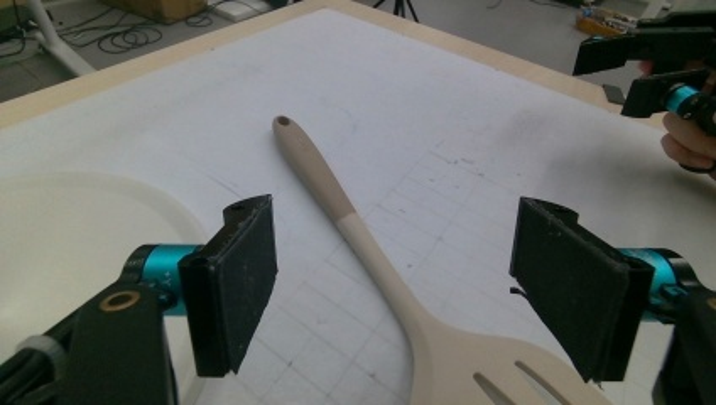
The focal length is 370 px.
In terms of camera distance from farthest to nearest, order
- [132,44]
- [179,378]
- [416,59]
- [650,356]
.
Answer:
1. [132,44]
2. [416,59]
3. [650,356]
4. [179,378]

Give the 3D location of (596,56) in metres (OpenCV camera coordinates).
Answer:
(0.171, -0.105, 0.261)

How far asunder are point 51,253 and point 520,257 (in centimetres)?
22.9

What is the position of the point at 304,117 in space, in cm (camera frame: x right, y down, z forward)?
(-4.7, -7.5, 32.1)

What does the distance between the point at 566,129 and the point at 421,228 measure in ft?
0.69

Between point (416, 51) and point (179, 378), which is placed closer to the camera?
point (179, 378)

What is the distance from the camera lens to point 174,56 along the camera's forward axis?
38.4 centimetres

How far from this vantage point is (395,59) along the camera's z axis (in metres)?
0.42

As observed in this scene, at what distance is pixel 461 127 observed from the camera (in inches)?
13.19

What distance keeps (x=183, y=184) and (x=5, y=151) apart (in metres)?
0.13

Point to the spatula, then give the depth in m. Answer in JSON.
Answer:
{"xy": [353, 223], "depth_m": 0.232}

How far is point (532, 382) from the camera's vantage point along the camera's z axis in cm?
18.4

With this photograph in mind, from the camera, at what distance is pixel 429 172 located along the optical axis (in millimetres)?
287

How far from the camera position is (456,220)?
25.5 centimetres

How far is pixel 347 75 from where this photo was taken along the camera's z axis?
0.38 metres

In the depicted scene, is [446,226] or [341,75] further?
[341,75]

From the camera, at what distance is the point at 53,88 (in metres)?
0.33

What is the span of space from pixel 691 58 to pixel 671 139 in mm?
63
